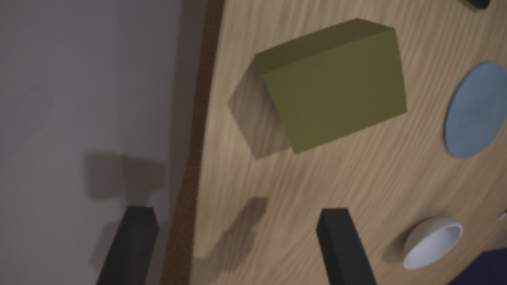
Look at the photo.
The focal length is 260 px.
How much more forward travel do the fingers need to be level with the coaster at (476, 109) in millimetres? Roughly is fine. Spell it out.
Answer: sixty-eight millimetres
Which side of the fingers is the bowl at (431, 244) on, and how far over in millimetres? Roughly is fine. Spell it out.
Answer: right: two hundred thirty-nine millimetres
Suppose you drive the end effector forward by 160 millimetres. Would you still come up short of the bowl? Answer yes or no.
Answer: no
Am I, at my fingertips, closer than 40 millimetres to the block at (335, 82)? Answer yes or no.
Answer: no
The coaster sits on which side of the fingers, left or right?
Answer: right
gripper pushed 60 millimetres where it points... still short of the point at (501, 134)? Answer yes or no.
Answer: yes
distance left right from fingers to the point at (450, 69) in millimetres? Roughly is fine. Spell it out.
Answer: right: one hundred fifty-seven millimetres
